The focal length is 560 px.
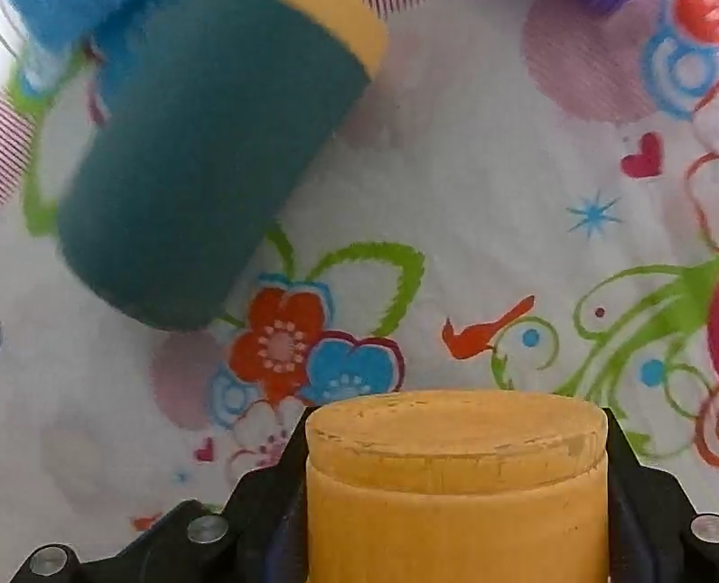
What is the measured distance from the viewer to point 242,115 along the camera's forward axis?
14.1 centimetres

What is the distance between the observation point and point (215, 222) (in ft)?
0.490

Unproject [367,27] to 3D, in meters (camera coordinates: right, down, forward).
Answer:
(0.000, -0.074, 0.144)

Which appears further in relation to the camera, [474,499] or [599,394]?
[599,394]

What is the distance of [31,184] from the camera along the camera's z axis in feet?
0.712

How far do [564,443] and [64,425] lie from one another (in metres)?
0.206

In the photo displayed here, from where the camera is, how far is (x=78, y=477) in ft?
0.674

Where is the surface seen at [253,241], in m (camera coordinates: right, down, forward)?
(-0.032, -0.014, 0.162)

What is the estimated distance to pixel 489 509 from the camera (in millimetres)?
75

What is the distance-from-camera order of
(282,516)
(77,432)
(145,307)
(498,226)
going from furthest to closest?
(77,432)
(498,226)
(145,307)
(282,516)

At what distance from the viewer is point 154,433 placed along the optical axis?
19.7cm

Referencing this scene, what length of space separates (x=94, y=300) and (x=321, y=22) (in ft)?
0.458

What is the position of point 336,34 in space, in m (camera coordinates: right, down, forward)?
(-0.008, -0.069, 0.139)

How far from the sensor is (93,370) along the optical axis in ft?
0.670

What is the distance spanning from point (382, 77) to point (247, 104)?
0.063 m

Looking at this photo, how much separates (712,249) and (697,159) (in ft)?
0.104

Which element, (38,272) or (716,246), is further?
(38,272)

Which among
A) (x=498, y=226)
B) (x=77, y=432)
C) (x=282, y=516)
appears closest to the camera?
(x=282, y=516)

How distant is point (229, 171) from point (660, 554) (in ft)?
0.433

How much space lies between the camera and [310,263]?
0.186 m

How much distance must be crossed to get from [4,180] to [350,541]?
0.237 meters

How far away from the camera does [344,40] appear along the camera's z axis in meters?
0.141

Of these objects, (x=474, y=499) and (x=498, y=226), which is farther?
(x=498, y=226)
